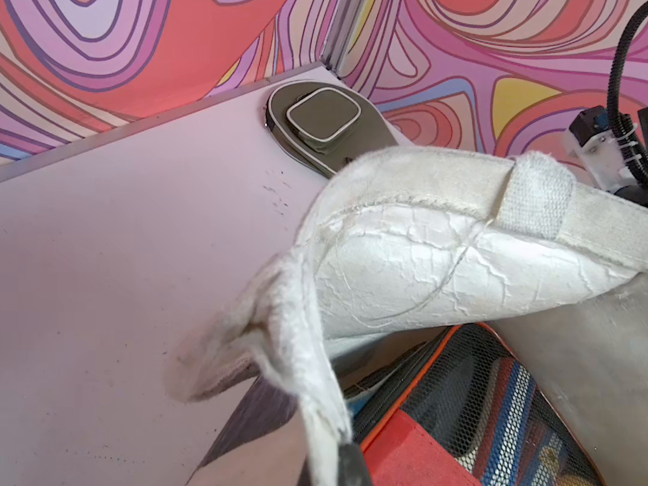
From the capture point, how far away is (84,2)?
406 millimetres

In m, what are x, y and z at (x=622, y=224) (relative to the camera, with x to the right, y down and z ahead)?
(0.143, -0.008, 0.192)

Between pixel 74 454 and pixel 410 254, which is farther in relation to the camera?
pixel 74 454

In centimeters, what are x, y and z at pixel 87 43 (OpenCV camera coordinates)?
(-25.2, -19.9, 43.6)

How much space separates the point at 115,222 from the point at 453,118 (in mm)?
581

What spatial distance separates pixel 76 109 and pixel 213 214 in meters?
0.191

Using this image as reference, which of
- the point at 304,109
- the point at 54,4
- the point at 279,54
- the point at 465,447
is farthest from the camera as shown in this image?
the point at 279,54

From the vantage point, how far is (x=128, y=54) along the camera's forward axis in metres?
0.479

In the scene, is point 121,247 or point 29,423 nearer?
point 29,423

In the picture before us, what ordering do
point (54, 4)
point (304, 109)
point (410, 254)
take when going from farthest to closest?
point (304, 109)
point (54, 4)
point (410, 254)

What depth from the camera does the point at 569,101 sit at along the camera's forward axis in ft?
2.001

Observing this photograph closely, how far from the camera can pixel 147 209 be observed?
1.494 feet

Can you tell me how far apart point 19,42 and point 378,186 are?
0.411 meters

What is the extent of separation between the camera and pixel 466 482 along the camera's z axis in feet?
0.751

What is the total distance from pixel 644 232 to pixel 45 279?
449 mm

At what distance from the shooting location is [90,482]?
300mm

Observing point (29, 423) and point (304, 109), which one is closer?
point (29, 423)

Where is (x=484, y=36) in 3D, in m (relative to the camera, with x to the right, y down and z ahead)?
(0.258, -0.310, 0.645)

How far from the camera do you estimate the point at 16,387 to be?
319mm

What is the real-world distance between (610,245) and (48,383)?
1.303 ft

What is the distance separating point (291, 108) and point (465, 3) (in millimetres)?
323

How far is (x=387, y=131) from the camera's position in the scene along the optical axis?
674 millimetres

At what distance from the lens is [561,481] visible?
0.872 feet
